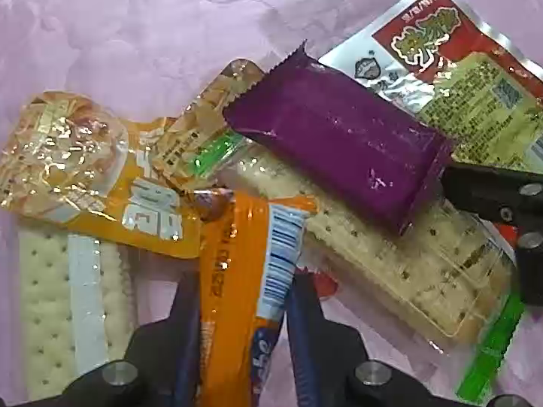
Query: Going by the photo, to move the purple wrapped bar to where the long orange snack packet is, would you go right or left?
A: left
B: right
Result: A
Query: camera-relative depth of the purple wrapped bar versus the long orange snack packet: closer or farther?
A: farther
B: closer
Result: A
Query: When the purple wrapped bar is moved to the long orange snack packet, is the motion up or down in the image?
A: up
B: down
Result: B
